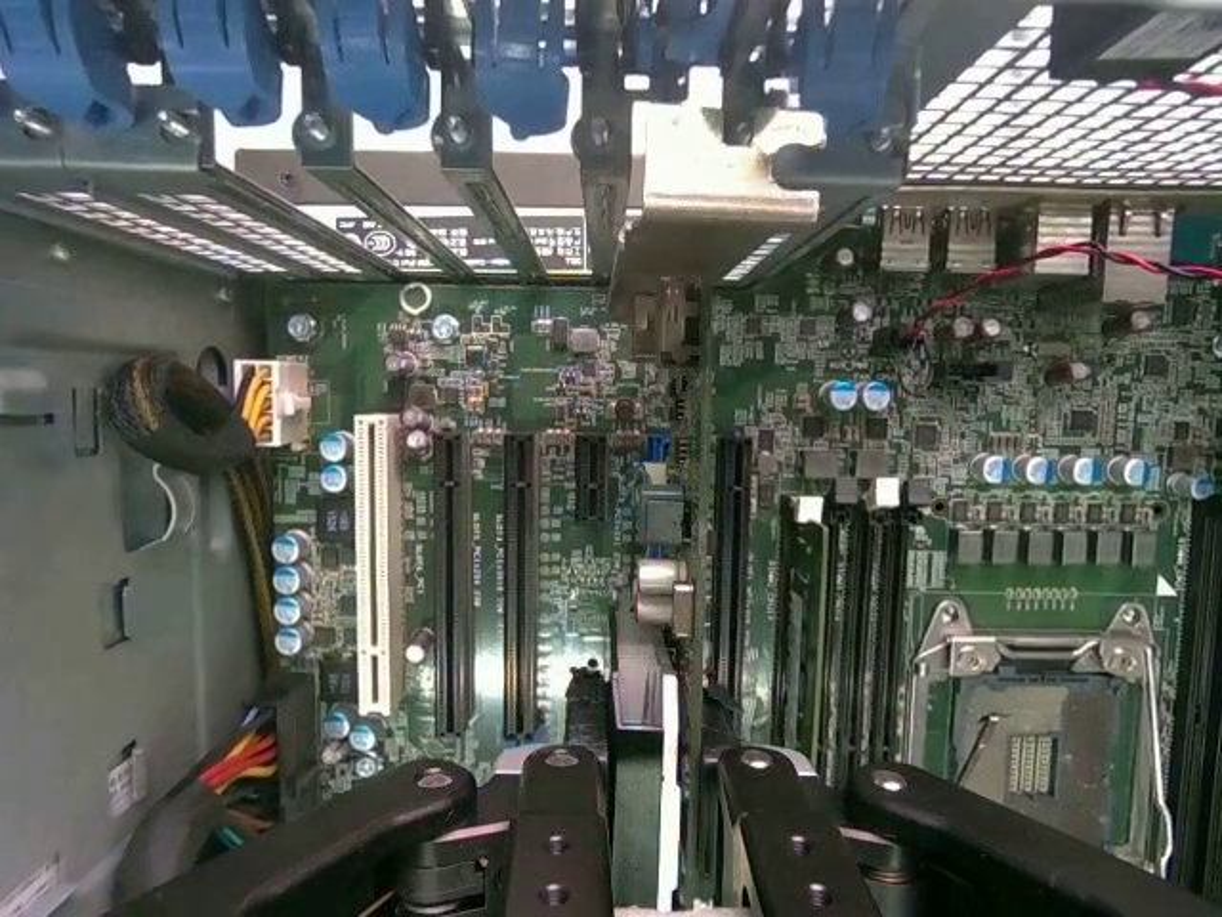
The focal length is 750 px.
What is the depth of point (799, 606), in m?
0.212
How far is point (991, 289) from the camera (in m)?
0.216
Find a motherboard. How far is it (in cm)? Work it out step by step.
Pixel: (923, 511)
Edges: (282, 547), (1184, 574)
Size in pixels = sqrt((1184 - 282)**2 + (574 - 547)**2) = 902 px
Physical size ~ 26.8 cm
Distance from the camera = focal length * physical size / size in pixels = 750 * 26.8 / 902 = 22.3 cm
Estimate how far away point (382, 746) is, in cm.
22.8
